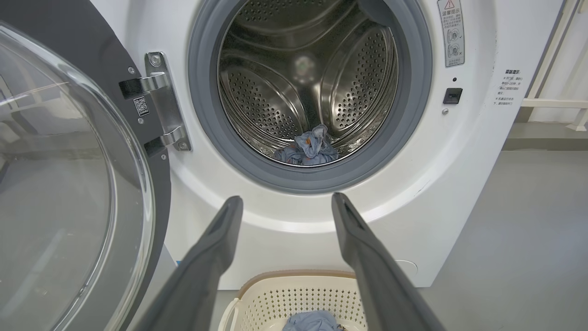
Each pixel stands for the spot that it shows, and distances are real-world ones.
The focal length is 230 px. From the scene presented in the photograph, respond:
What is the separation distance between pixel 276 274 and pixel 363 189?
23.3 centimetres

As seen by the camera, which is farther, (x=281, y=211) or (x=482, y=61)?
(x=281, y=211)

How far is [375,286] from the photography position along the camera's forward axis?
64 millimetres

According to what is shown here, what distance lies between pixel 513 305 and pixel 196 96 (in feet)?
2.545

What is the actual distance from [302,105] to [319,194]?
35.7cm

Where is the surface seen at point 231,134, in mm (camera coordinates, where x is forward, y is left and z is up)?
(366, 99, 41)

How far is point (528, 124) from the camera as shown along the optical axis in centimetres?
125.1

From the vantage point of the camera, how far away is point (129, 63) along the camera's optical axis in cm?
24.2

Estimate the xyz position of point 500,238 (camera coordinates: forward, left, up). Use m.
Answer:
(0.639, -0.613, -0.230)

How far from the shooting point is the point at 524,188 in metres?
0.832

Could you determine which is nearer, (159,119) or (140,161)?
(140,161)

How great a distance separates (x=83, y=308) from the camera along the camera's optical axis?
0.644 ft

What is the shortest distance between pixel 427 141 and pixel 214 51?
1.095 ft

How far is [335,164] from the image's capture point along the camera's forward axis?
16.01 inches

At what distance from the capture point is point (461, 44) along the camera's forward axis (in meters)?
0.277

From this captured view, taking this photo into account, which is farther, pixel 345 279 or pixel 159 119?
pixel 345 279

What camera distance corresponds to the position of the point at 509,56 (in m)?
0.266
